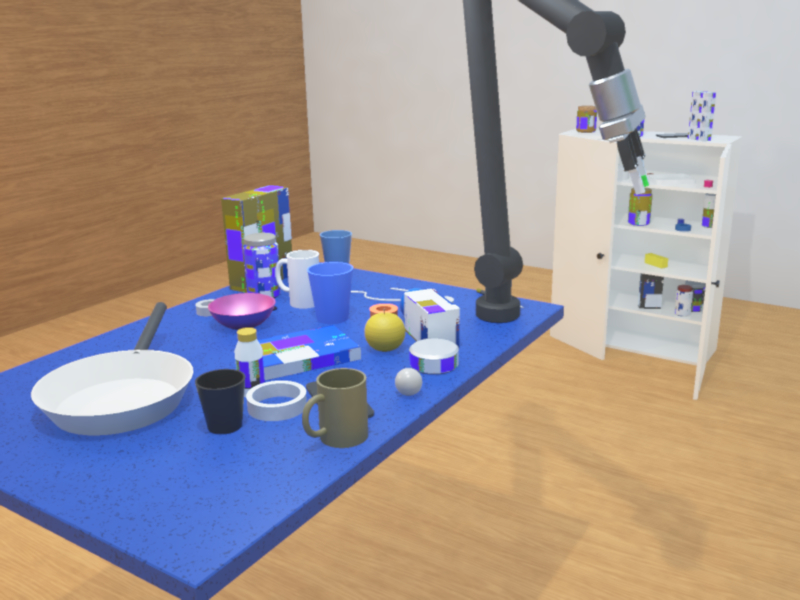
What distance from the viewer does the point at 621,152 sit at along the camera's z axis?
1291mm

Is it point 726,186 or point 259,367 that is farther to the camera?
point 726,186

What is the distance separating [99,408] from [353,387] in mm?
436

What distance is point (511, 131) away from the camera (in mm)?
4387

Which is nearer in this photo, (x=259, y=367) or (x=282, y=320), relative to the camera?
(x=259, y=367)

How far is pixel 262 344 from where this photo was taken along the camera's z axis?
4.661ft

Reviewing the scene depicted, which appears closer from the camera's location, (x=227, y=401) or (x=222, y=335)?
(x=227, y=401)

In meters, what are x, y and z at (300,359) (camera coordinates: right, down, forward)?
(-0.170, 0.102, 1.354)

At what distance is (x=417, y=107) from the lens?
15.362 ft

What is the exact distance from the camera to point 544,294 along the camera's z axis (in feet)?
13.390

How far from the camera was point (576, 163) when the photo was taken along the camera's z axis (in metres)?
3.187

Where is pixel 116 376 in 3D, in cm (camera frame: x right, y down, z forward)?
(-48.0, 13.0, 133.8)

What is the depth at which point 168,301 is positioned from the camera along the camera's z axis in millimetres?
4097

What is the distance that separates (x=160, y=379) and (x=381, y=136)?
3746 mm

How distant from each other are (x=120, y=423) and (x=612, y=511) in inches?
61.77

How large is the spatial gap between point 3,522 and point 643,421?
2.069 m

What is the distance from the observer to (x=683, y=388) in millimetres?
3013
